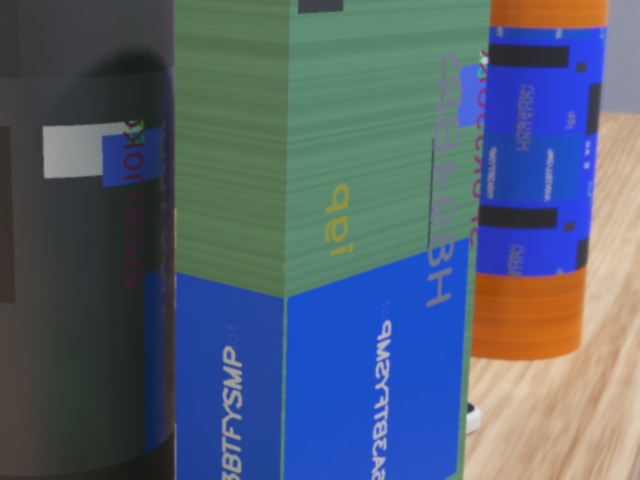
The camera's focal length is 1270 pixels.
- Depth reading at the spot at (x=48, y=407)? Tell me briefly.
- I'd say 348 mm.
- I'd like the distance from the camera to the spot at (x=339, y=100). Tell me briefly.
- About 322 mm.
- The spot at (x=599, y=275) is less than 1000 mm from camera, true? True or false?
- True.
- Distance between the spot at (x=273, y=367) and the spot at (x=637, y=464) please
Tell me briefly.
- Approximately 233 mm.
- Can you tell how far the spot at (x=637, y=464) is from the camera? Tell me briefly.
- Depth: 503 mm.
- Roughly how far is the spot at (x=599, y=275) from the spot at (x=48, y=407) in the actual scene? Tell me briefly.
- Around 448 mm, point to point.
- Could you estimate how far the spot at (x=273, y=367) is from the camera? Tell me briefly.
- The spot at (x=273, y=367) sits about 323 mm away.
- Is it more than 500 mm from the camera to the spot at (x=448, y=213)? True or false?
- False.
